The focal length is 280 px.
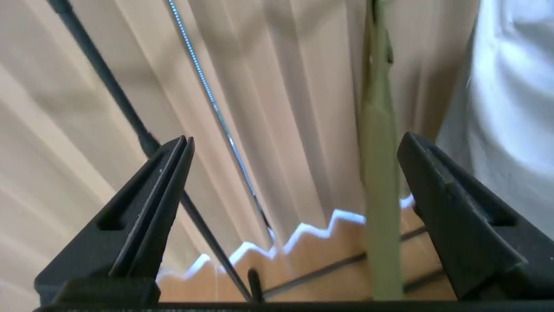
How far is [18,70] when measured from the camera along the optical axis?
0.553m

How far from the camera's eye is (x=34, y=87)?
1.895ft

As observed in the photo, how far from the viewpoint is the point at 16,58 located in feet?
1.764

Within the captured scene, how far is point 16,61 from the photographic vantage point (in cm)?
54.2

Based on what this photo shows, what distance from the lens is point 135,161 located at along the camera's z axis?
29.52 inches

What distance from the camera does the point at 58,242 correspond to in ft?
2.927

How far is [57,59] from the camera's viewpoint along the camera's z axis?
551 millimetres
